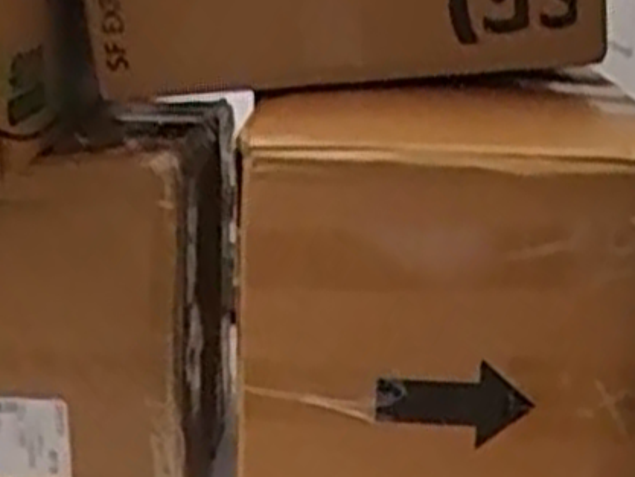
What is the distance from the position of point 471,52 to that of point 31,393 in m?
0.442

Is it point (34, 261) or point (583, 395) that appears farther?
point (34, 261)

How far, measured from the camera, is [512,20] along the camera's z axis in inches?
35.18

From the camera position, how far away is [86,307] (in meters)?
0.892

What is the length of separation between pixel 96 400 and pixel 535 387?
352mm

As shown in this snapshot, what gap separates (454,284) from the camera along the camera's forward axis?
2.529 ft

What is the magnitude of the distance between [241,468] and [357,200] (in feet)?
0.689

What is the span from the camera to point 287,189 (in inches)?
30.69

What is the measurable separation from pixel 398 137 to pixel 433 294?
4.24 inches

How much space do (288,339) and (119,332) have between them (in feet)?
0.570

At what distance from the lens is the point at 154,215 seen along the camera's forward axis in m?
0.883

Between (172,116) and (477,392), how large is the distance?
0.321 m

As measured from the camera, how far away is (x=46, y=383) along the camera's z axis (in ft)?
3.015

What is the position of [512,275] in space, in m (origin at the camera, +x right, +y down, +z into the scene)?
(0.131, 0.025, 0.769)

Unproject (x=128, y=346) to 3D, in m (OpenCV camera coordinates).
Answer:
(-0.146, 0.084, 0.895)

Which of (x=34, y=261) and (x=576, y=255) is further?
(x=34, y=261)

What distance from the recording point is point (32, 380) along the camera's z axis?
3.018 feet

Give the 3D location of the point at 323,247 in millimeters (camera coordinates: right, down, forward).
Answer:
(4, 6, 778)

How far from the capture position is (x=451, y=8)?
910 mm

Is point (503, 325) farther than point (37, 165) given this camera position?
No

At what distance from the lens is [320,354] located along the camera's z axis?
781 mm
